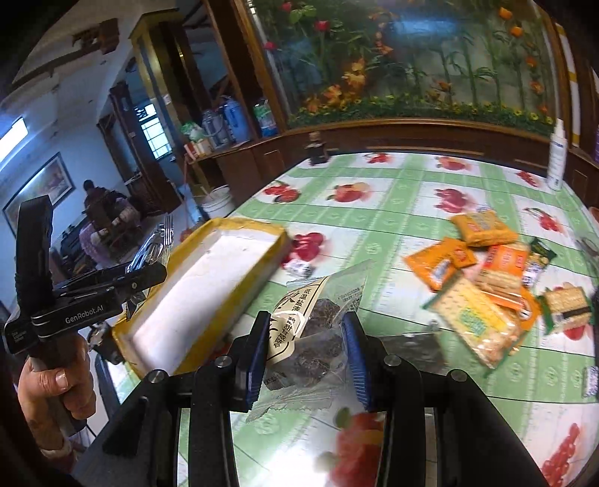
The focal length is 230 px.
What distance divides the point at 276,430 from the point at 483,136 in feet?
4.317

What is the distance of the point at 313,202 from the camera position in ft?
1.481

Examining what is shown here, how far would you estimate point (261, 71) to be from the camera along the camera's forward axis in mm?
1086

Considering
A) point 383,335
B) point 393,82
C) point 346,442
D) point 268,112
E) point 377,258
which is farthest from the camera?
point 268,112

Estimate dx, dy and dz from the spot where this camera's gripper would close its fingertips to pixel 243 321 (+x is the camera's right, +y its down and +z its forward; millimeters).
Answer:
(-78, 42, 143)

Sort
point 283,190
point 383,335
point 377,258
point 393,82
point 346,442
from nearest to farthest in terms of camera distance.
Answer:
1. point 346,442
2. point 383,335
3. point 377,258
4. point 283,190
5. point 393,82

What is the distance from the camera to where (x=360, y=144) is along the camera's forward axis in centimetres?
117.1

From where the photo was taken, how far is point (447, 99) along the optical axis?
0.793m

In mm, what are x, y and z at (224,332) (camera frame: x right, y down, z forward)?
(-97, 89, 256)

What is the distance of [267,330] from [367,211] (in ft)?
1.046

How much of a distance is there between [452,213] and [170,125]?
2.361 meters

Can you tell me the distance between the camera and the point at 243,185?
1.658 metres

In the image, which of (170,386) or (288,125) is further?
(288,125)

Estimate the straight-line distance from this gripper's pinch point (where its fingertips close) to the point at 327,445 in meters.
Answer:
0.120

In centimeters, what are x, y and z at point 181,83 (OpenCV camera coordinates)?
(-115.2, -161.6, 144.0)

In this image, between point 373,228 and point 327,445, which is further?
point 373,228

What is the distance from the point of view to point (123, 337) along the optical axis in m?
0.268

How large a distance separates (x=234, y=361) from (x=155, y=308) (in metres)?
0.345

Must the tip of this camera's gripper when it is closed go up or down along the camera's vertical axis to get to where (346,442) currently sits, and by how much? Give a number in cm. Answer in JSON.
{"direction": "down", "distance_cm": 11.3}

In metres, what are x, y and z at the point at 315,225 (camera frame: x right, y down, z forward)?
(0.016, -0.054, 0.385)

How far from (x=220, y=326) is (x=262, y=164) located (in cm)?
142.6

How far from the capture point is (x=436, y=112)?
86.5cm

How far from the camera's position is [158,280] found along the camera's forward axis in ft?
0.573

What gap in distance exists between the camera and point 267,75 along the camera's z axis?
1099 millimetres

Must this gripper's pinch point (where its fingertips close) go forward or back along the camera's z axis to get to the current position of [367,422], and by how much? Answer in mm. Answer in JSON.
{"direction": "forward", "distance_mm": 21}

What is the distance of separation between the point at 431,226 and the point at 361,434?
28.6 centimetres

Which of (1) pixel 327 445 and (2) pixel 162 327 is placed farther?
(2) pixel 162 327
